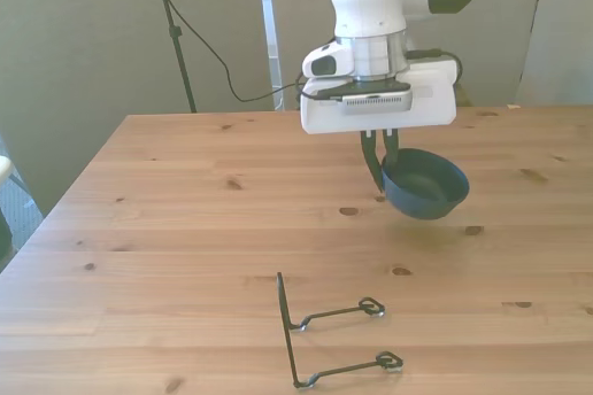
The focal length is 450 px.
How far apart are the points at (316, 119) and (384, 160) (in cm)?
10.7
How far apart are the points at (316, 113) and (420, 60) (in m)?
0.146
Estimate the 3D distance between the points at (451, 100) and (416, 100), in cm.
4.2
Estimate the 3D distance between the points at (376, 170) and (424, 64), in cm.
15.6
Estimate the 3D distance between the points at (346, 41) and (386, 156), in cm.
16.8
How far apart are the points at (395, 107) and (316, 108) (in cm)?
10.1
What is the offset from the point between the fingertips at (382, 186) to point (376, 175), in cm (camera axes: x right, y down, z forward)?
-1.0, -1.8, -1.9
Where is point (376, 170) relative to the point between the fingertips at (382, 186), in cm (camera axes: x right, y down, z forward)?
-1.0, -2.4, -2.2
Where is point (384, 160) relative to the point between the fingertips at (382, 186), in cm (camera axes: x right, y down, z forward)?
0.0, -3.9, -2.9
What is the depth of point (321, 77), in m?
0.554
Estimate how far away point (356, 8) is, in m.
0.510
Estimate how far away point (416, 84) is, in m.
0.562
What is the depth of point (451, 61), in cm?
55.8
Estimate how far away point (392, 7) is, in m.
0.516
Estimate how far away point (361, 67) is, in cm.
53.4
